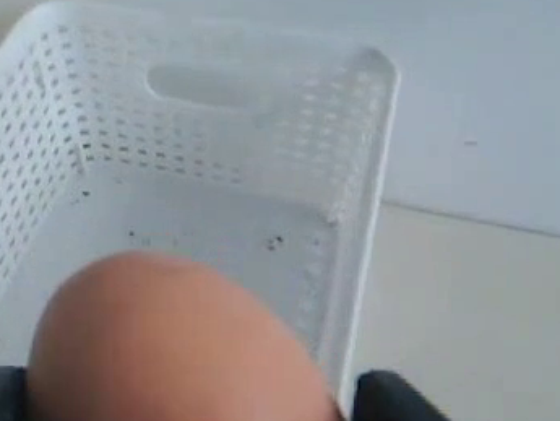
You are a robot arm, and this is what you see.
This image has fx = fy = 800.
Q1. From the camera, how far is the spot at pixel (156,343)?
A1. Estimated at 0.097 meters.

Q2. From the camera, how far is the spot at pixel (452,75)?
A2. Estimated at 0.307 meters.

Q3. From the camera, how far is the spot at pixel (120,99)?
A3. Estimated at 0.338 meters.

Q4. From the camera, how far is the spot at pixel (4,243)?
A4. Estimated at 0.315 meters.

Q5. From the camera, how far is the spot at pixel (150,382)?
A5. Estimated at 0.095 meters.

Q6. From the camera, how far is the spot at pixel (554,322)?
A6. Estimated at 0.326 meters.

